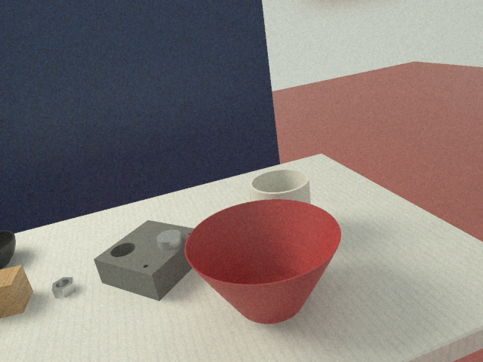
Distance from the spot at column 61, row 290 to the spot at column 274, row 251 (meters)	0.276 meters
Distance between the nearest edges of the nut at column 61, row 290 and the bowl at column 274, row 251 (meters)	0.191 meters
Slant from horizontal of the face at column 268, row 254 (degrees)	62 degrees
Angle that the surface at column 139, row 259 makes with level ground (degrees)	0 degrees
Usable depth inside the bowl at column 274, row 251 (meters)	0.083 meters
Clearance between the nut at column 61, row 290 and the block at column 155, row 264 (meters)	0.034 meters
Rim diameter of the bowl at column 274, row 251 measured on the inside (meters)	0.161 meters
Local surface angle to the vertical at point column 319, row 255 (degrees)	27 degrees
